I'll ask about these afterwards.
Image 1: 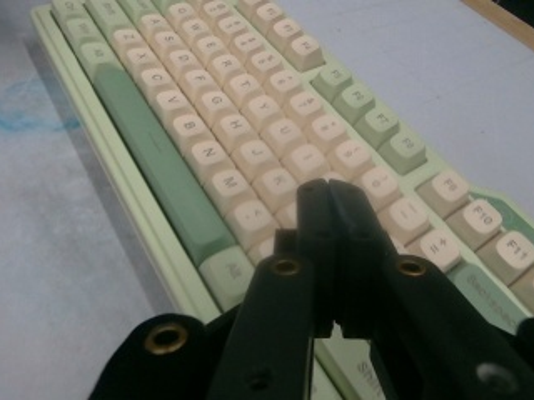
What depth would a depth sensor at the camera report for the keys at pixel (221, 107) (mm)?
~180 millimeters

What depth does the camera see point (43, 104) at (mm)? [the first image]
~210 millimeters

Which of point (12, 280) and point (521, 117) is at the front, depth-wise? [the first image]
point (12, 280)

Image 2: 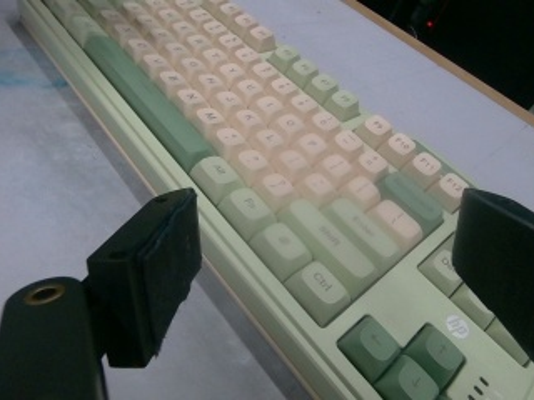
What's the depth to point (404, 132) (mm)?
~292 millimeters

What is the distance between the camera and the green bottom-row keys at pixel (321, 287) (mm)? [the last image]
~141 millimeters

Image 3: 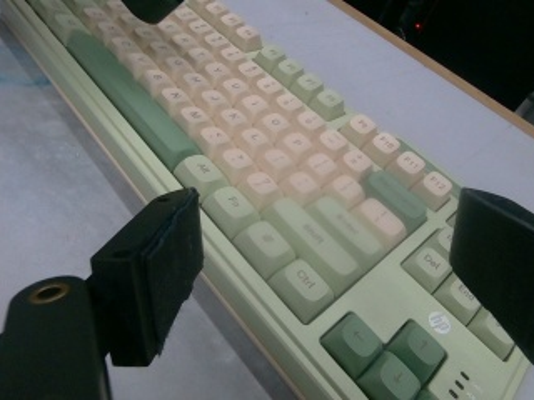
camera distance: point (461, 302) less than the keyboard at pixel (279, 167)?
yes

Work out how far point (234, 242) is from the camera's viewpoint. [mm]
~157 millimeters

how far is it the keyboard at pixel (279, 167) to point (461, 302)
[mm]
~105 millimeters

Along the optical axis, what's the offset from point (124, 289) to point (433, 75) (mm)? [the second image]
~319 millimeters

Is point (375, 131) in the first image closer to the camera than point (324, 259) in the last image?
no

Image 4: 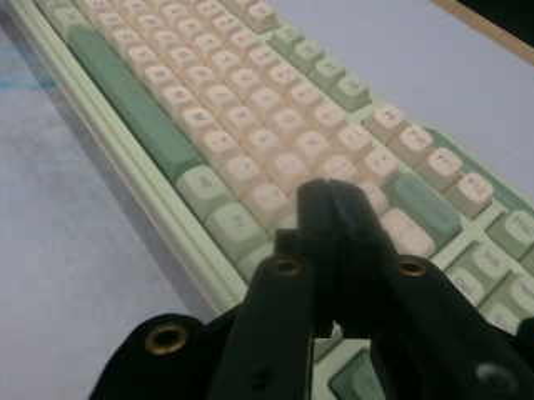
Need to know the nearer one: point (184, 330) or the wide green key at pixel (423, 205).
point (184, 330)

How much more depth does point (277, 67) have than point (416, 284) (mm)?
~139 millimeters

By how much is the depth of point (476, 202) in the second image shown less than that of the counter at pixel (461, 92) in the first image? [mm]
180 millimeters

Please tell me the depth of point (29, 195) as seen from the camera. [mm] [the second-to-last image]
~175 millimeters

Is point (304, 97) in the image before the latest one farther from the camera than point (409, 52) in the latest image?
no

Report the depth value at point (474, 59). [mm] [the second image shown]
~1539 millimeters

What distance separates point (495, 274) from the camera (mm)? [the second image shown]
~81 millimeters

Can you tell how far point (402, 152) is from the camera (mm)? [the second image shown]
~202 millimeters

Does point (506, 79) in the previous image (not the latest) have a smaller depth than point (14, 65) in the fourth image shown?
no

